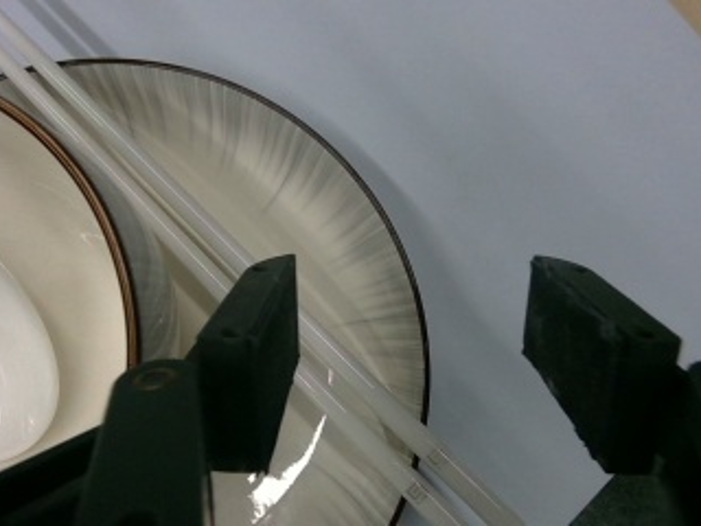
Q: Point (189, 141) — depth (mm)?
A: Roughly 153 mm.
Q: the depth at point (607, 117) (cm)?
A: Approximately 17.3 cm.
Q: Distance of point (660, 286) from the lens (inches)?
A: Maybe 6.7 in.
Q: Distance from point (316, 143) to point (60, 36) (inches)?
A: I'd say 4.2 in.
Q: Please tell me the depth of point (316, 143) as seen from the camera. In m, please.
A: Estimated at 0.138 m.
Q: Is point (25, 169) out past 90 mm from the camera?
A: yes
